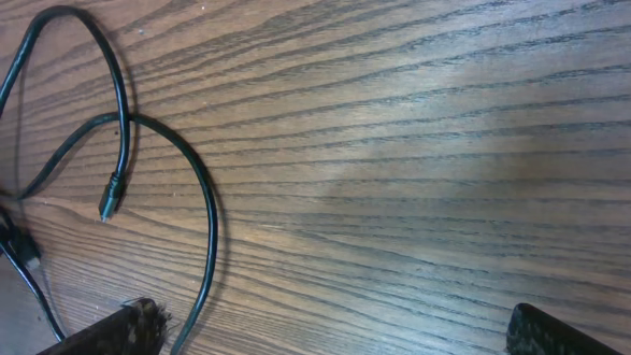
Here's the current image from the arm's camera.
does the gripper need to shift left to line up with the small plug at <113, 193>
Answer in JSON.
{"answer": true}

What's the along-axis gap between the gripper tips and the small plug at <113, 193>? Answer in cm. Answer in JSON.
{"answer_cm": 12.8}

